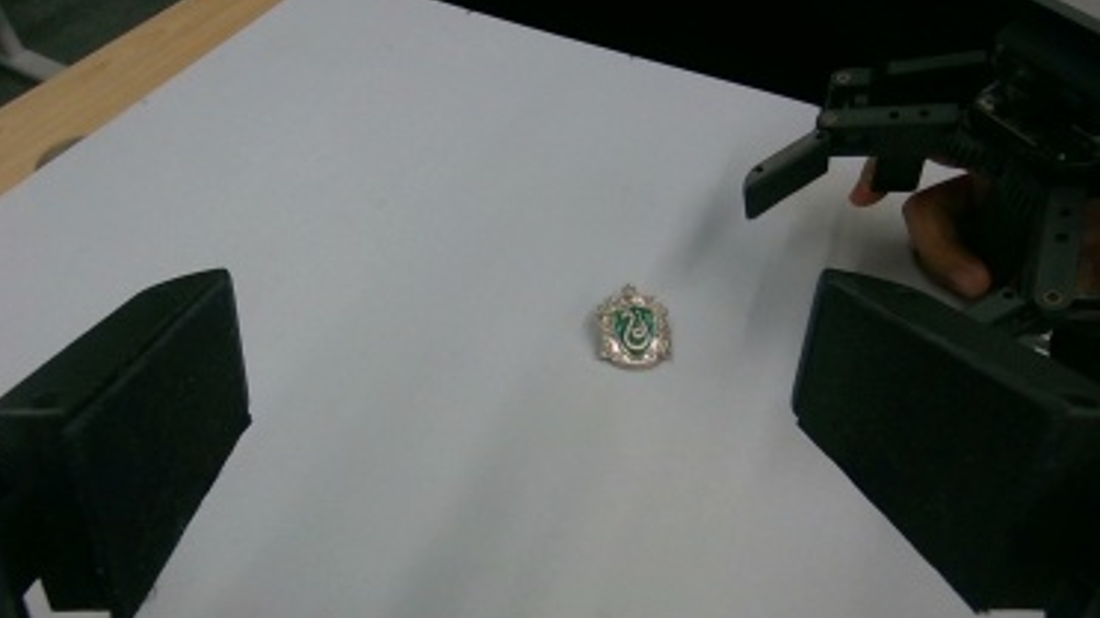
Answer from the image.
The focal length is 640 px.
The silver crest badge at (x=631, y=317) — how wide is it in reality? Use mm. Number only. 31
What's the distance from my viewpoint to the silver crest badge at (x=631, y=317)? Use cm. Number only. 29
